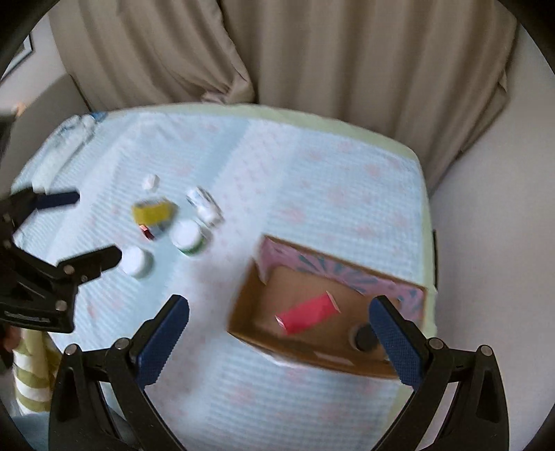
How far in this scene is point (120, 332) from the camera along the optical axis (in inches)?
13.51

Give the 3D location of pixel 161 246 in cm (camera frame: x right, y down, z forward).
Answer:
(-27.0, 2.4, 44.0)

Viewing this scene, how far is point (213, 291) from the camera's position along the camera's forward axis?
40.1cm

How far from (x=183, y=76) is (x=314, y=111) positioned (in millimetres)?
560

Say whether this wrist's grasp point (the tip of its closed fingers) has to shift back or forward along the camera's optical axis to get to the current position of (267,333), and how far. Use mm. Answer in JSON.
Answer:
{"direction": "forward", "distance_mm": 227}

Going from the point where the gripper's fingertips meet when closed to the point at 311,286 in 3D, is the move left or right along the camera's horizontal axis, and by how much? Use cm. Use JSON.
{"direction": "right", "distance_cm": 6.4}

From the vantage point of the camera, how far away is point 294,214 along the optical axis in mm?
470

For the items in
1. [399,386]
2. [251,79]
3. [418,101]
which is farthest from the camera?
[251,79]

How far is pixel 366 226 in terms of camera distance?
17.86 inches

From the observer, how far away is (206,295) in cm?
39.7

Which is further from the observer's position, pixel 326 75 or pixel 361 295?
pixel 326 75

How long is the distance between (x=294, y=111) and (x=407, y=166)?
42.5 centimetres

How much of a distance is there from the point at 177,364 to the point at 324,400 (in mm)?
289

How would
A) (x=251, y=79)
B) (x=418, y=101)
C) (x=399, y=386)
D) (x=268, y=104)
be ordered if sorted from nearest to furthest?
1. (x=399, y=386)
2. (x=418, y=101)
3. (x=251, y=79)
4. (x=268, y=104)

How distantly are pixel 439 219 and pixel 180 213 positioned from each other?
84.8cm

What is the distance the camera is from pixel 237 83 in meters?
0.599

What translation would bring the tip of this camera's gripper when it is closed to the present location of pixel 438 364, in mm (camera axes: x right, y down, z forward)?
(57, 10, -80)

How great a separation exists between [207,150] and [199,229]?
0.289 metres

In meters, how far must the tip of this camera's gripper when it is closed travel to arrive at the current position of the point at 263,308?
0.270

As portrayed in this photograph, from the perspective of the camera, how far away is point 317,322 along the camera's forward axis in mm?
364

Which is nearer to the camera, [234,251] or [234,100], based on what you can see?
[234,251]

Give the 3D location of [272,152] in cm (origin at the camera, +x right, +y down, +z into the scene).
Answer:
(-1.3, -22.9, 55.4)

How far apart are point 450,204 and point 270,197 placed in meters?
0.625

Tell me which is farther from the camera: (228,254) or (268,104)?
(268,104)

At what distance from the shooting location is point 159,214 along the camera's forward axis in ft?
1.403

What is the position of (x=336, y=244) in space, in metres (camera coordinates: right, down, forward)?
(0.124, 0.019, 0.437)

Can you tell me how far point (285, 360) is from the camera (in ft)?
1.115
